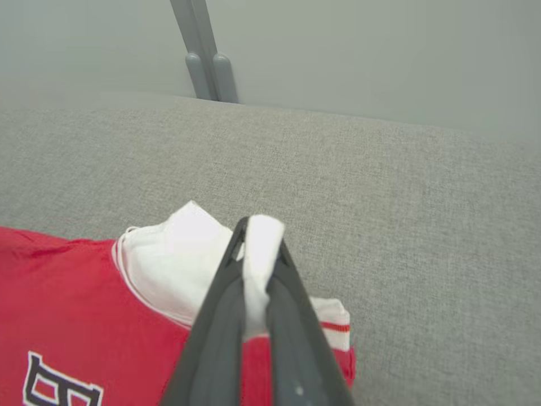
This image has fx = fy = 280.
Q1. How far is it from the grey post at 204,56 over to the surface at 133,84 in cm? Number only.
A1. 24.0

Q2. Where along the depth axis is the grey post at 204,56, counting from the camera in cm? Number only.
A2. 59.2

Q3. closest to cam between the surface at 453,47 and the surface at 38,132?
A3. surface at 38,132

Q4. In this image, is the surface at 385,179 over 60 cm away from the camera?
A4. No.

